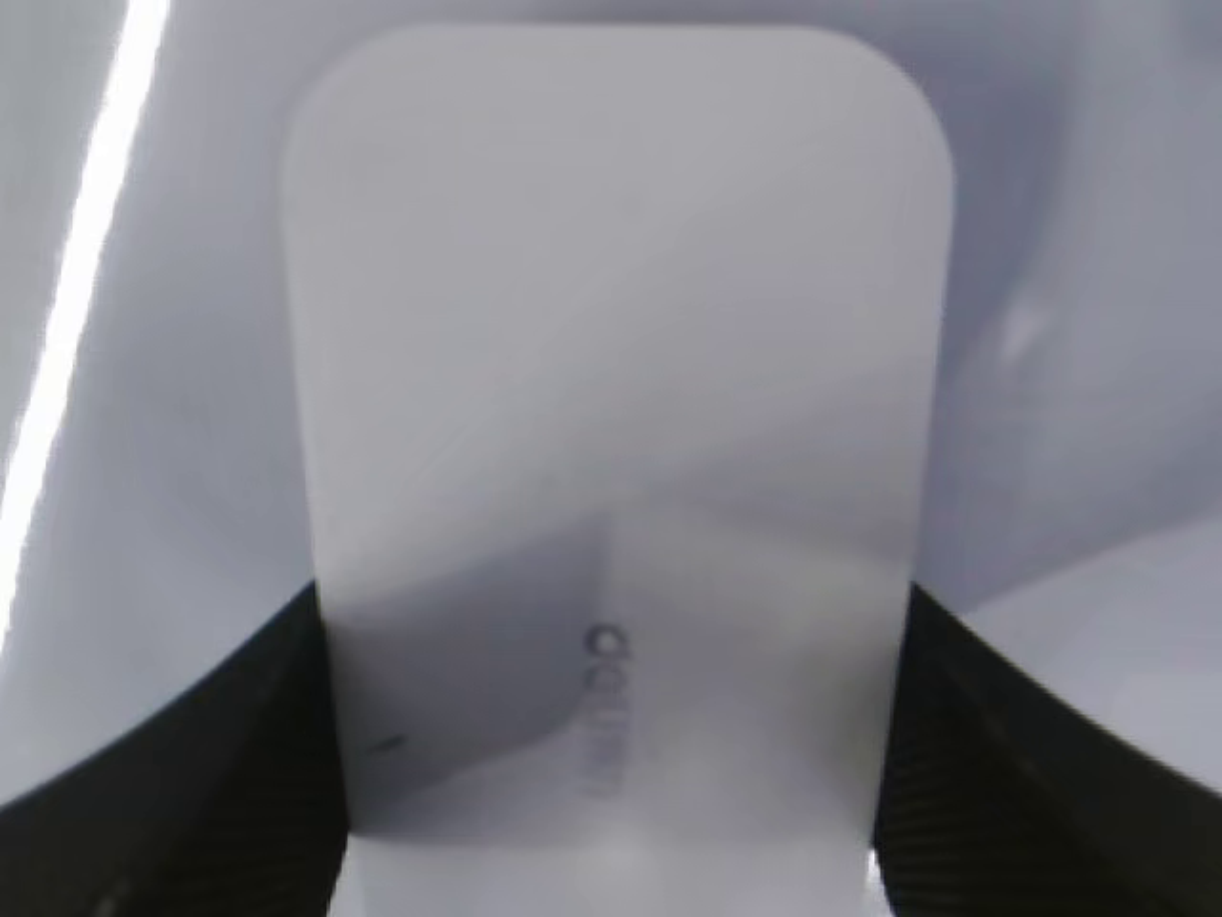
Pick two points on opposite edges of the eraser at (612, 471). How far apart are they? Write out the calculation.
True span ≈ 6.0 cm
Endpoints: (306, 471), (923, 471)
Span in the image = 923 − 306 = 617 px
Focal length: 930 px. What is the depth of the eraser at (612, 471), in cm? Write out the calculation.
Depth = focal length × true span / span in the image = 930 × 6.0 / 617 = 9.0 cm
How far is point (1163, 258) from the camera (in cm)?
11.9
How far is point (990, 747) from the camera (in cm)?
7.7
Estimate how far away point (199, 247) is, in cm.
14.1
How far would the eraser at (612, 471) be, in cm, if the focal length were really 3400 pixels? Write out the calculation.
Depth = focal length × true span / span in the image = 3400 × 6.0 / 617 = 33.1 cm
